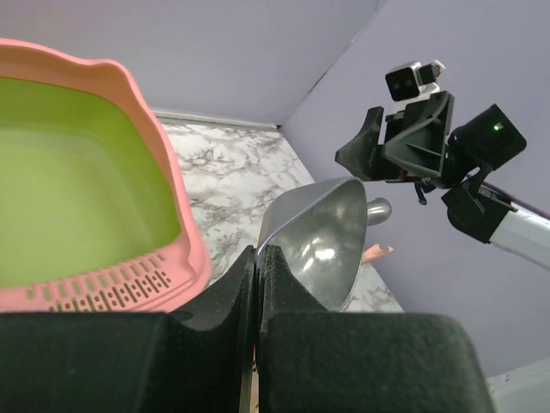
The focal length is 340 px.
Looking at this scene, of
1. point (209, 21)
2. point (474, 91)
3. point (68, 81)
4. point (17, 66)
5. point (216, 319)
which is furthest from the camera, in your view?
point (474, 91)

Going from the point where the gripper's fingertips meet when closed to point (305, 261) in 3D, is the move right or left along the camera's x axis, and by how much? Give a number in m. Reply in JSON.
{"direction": "right", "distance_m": 0.024}

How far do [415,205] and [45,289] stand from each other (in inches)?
30.23

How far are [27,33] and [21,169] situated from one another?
0.195m

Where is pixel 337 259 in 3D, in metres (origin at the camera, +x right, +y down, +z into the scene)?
(0.039, 0.032, 0.221)

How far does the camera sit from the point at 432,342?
3.1 cm

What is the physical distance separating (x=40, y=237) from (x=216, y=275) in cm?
24.5

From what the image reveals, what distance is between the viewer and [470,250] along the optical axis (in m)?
0.766

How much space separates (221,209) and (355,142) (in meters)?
0.324

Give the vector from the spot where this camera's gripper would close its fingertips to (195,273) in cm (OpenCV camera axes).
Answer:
(-9.1, 5.5, 24.9)

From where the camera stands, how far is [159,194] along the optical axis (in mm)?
477

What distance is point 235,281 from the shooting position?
9.9 centimetres

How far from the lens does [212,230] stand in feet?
1.966

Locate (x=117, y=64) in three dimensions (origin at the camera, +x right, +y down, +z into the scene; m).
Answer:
(-0.213, -0.193, 0.441)

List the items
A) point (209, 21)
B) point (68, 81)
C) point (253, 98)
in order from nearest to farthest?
point (68, 81) < point (209, 21) < point (253, 98)

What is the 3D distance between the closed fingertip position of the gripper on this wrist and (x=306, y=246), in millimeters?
66

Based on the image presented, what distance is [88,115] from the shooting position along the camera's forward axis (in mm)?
515

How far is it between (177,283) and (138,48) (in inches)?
16.84

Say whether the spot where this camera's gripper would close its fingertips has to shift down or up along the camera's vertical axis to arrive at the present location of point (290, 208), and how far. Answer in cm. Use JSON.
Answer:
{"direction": "up", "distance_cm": 2.0}

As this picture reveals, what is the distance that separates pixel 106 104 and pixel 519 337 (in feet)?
3.047

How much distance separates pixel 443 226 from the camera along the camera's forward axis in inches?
31.34

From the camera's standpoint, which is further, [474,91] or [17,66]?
[474,91]

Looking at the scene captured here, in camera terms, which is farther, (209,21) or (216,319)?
(209,21)

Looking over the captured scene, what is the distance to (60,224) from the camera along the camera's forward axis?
0.432 metres

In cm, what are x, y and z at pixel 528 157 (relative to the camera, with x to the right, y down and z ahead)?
(50.7, -11.0, 67.6)

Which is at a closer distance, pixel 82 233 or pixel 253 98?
pixel 82 233

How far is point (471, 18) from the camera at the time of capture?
708 mm
